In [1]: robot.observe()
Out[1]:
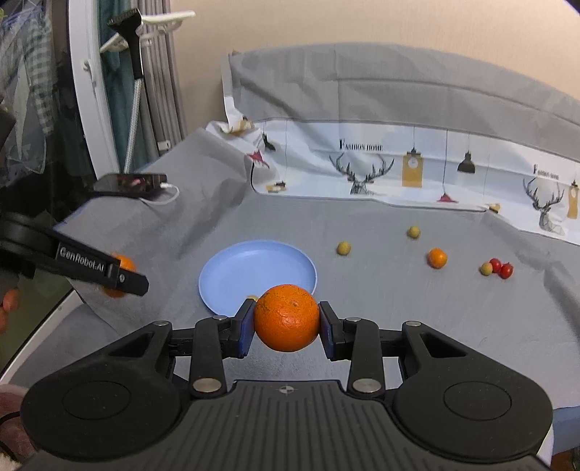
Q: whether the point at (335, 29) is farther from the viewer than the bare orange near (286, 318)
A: Yes.
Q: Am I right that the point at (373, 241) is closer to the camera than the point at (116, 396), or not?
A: No.
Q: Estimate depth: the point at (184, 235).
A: 48.9 cm.
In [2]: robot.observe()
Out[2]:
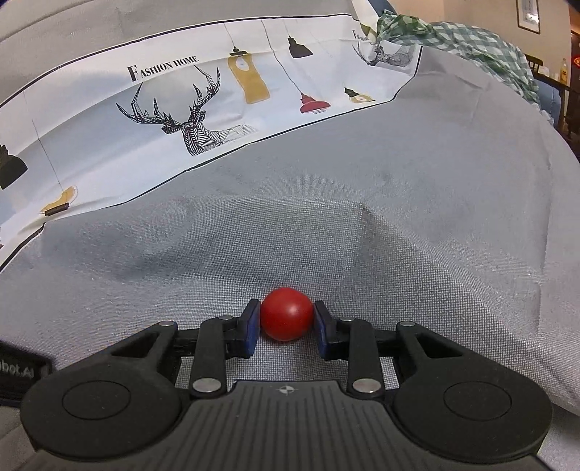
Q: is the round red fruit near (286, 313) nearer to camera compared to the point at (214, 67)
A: Yes.
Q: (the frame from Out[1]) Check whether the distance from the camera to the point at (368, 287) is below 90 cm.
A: Yes.
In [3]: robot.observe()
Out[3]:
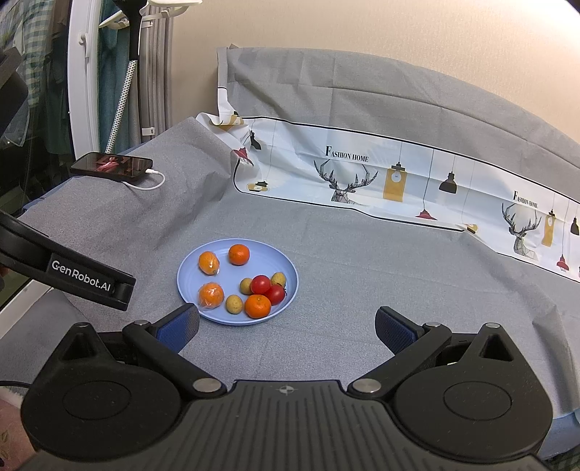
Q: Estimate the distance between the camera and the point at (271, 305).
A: 40.6 cm.
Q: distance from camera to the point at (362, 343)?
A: 37.1 cm.
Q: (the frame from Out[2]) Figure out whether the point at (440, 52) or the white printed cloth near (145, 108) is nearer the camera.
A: The white printed cloth near (145, 108).
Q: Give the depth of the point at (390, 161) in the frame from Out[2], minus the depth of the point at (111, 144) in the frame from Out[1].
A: -63.7 cm.
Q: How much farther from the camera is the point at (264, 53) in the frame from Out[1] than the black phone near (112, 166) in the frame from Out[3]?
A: 31.4 cm.
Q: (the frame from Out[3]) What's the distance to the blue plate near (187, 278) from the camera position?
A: 42.5 cm.
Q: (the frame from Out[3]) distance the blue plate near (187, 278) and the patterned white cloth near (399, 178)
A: 61.9 cm.
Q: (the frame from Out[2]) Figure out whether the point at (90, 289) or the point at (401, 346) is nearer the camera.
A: The point at (401, 346).
